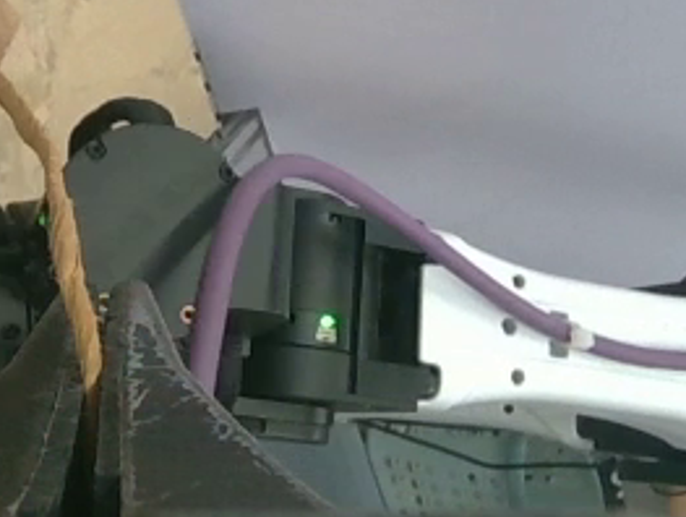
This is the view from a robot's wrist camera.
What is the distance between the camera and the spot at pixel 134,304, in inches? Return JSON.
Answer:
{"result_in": 5.2}
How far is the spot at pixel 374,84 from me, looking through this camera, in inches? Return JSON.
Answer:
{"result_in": 33.8}
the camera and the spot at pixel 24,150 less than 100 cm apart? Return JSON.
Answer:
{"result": true}
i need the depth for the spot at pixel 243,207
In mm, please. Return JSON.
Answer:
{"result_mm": 270}
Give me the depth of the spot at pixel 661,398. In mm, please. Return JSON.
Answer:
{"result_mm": 414}
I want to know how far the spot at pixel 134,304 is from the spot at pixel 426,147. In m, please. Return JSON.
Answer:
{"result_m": 0.760}
